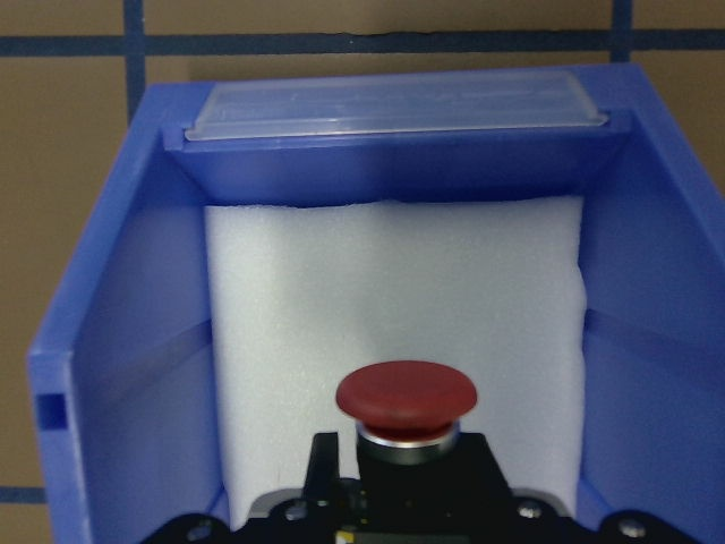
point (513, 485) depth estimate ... 252 mm
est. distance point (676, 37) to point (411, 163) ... 158 mm
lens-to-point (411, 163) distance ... 214 mm
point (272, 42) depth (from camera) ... 260 mm
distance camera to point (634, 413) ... 200 mm
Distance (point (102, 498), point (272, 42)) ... 212 mm
